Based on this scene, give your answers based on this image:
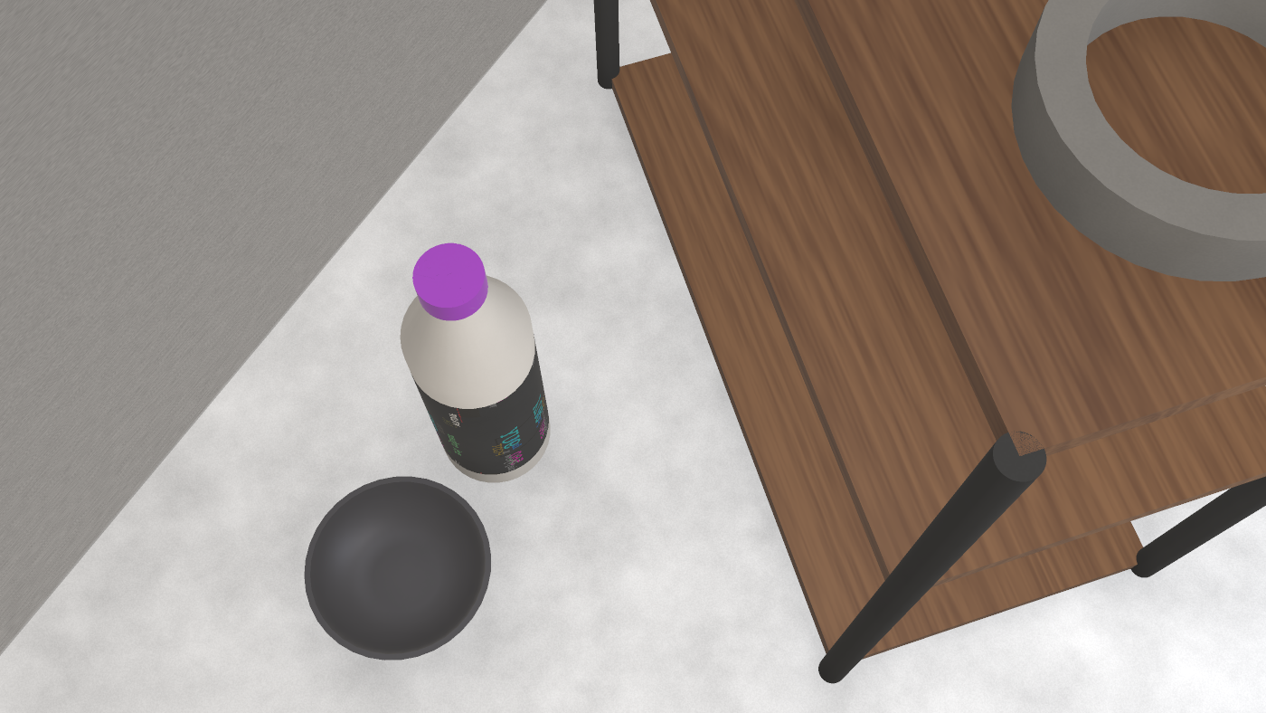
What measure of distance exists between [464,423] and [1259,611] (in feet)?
1.395

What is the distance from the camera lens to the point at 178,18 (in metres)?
1.640

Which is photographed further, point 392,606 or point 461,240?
point 461,240

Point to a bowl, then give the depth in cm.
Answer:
(397,568), 67.4 cm

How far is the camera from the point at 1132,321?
1.148ft

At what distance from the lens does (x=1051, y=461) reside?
0.512m

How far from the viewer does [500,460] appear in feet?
2.173

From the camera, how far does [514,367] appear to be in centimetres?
57.5

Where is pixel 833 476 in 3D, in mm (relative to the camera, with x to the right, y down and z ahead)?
(108, 65, 687)

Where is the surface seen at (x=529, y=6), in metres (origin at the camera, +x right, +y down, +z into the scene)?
(-0.134, -0.451, 1.645)

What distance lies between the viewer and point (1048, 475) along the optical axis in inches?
20.07

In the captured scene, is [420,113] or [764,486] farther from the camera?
[420,113]

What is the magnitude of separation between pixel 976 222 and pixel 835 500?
340mm

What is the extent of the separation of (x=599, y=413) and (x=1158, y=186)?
413mm

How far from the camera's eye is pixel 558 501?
692mm

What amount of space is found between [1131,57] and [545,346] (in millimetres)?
407

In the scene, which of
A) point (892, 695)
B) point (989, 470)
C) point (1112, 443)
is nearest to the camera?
point (989, 470)

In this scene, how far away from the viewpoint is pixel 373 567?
26.56 inches
